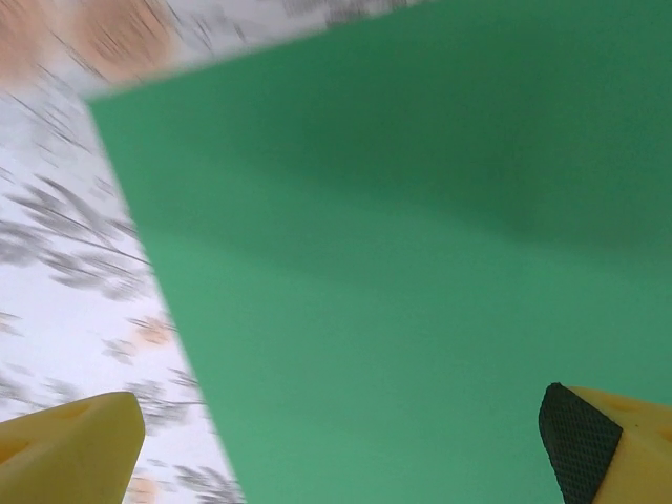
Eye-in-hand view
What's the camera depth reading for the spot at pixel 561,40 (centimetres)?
Somewhere near 11.6 cm.
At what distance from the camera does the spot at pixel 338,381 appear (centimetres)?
Around 15.1 cm.
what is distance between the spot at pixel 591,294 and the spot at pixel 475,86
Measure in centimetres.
About 8.0 cm, straight-line.
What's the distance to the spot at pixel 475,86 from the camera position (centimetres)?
Estimated at 12.1 cm.
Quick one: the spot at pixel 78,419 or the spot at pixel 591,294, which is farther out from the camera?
The spot at pixel 591,294 is the more distant one.
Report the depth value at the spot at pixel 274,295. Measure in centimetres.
It's 14.2 cm away.
